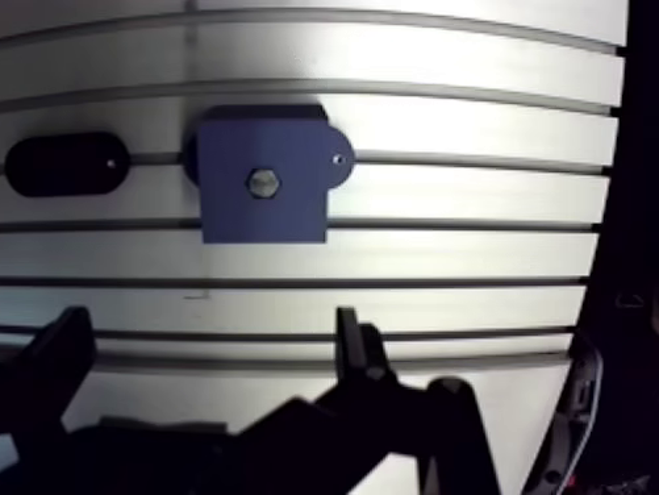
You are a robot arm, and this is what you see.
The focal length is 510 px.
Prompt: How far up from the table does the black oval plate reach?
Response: 1.8 cm

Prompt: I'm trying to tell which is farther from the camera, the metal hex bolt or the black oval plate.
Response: the black oval plate

